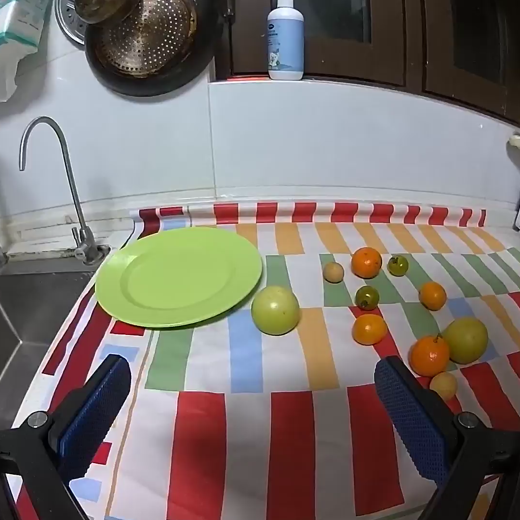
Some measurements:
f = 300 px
- the striped cloth located at (256, 433) or the large green fruit located at (275, 311) farther away: the large green fruit
- the large green fruit located at (275, 311) - width: 1.9 in
- the green plate located at (179, 278) distance from lens: 15.0 in
- Euclidean distance the striped cloth located at (256, 433) to the green plate located at (179, 278): 9.1 in
